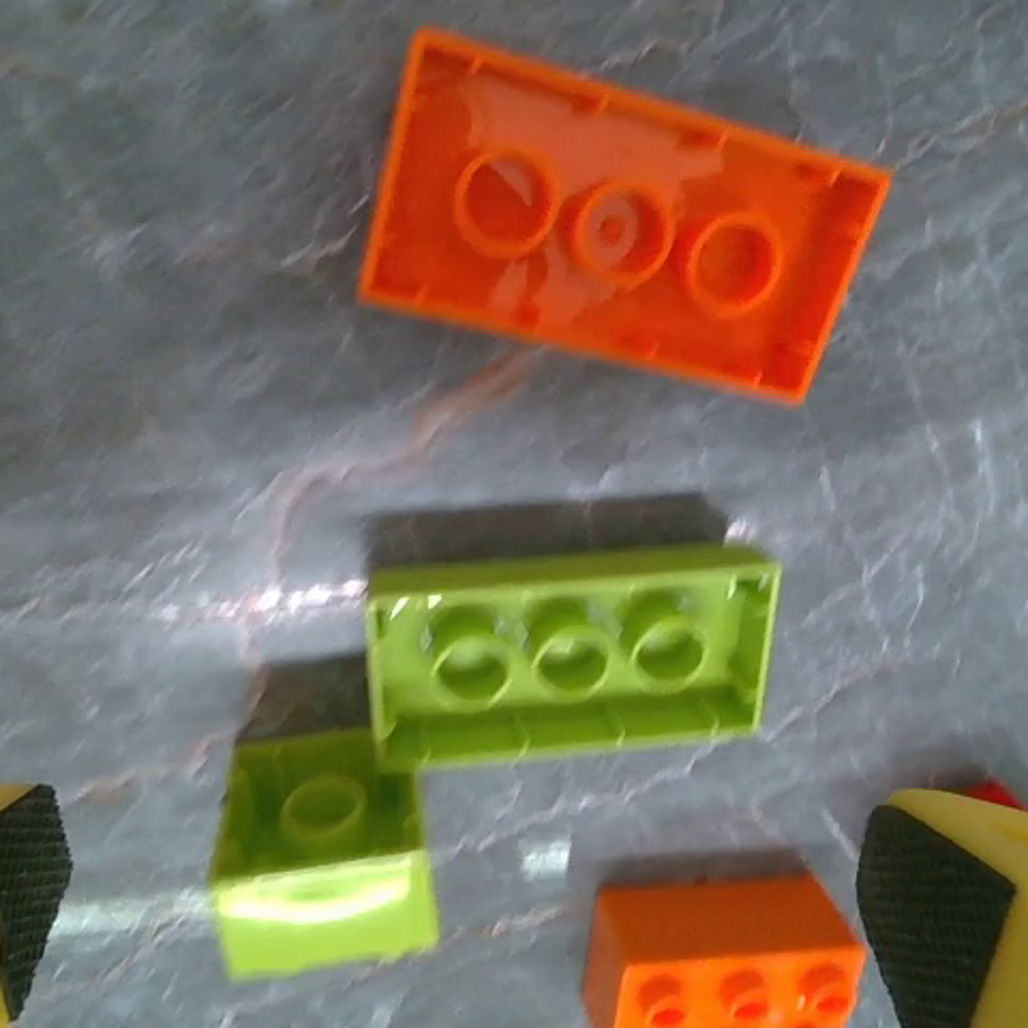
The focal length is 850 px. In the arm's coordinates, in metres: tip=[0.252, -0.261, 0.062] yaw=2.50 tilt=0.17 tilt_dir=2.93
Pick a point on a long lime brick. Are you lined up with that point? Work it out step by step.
Long lime brick: at (570, 656)
Where the gripper would land: (422, 640)
Gap right in the image ≈ 0.025 m
Gap up in the image ≈ -0.006 m
Image right, in the arm's axes = (cos(yaw), sin(yaw)) = (cos(2.50), sin(2.50)) = (-0.801, 0.598)
Image up, in the arm's axes = (-sin(yaw), cos(yaw)) = (-0.598, -0.801)
Move = gap right × image right + gap up × image up = 0.025 × (-0.801, 0.598) + (-0.006) × (-0.598, -0.801) = (-0.016, 0.020) m
Goal = tip + move = (0.252, -0.261) + (-0.016, 0.020) = (0.236, -0.241) m
Length of the move = √((-0.016)² + 0.020²) = 0.026 m
Lined up (within 0.02 m)? 0.026 ≥ 0.02, so no
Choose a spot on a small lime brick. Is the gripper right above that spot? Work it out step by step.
Small lime brick: at (318, 851)
Where the gripper would land: (422, 640)
Gap right in the image ≈ -0.018 m
Gap up in the image ≈ -0.022 m
Image right, in the arm's axes = (cos(yaw), sin(yaw)) = (cos(2.50), sin(2.50)) = (-0.801, 0.598)
Image up, in the arm's axes = (-sin(yaw), cos(yaw)) = (-0.598, -0.801)
Move = gap right × image right + gap up × image up = -0.018 × (-0.801, 0.598) + (-0.022) × (-0.598, -0.801) = (0.028, 0.007) m
Goal = tip + move = (0.252, -0.261) + (0.028, 0.007) = (0.280, -0.254) m
Length of the move = √(0.028² + 0.007²) = 0.029 m
Lined up (within 0.02 m)? 0.029 ≥ 0.02, so no
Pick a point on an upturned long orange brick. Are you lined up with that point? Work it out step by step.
Upturned long orange brick: at (624, 210)
Where the gripper would land: (422, 640)
Gap right in the image ≈ 0.029 m
Gap up in the image ≈ 0.064 m
Image right, in the arm's axes = (cos(yaw), sin(yaw)) = (cos(2.50), sin(2.50)) = (-0.801, 0.598)
Image up, in the arm's axes = (-sin(yaw), cos(yaw)) = (-0.598, -0.801)
Move = gap right × image right + gap up × image up = 0.029 × (-0.801, 0.598) + 0.064 × (-0.598, -0.801) = (-0.062, -0.034) m
Goal = tip + move = (0.252, -0.261) + (-0.062, -0.034) = (0.190, -0.295) m
Length of the move = √((-0.062)² + (-0.034)²) = 0.071 m
Lined up (within 0.02 m)? 0.071 ≥ 0.02, so no
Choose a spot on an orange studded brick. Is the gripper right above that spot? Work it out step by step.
Orange studded brick: at (727, 964)
Where the gripper would land: (422, 640)
Gap right in the image ≈ 0.054 m
Gap up in the image ≈ -0.069 m
Image right, in the arm's axes = (cos(yaw), sin(yaw)) = (cos(2.50), sin(2.50)) = (-0.801, 0.598)
Image up, in the arm's axes = (-sin(yaw), cos(yaw)) = (-0.598, -0.801)
Move = gap right × image right + gap up × image up = 0.054 × (-0.801, 0.598) + (-0.069) × (-0.598, -0.801) = (-0.002, 0.088) m
Goal = tip + move = (0.252, -0.261) + (-0.002, 0.088) = (0.250, -0.173) m
Length of the move = √((-0.002)² + 0.088²) = 0.088 m
Lined up (within 0.02 m)? 0.088 ≥ 0.02, so no
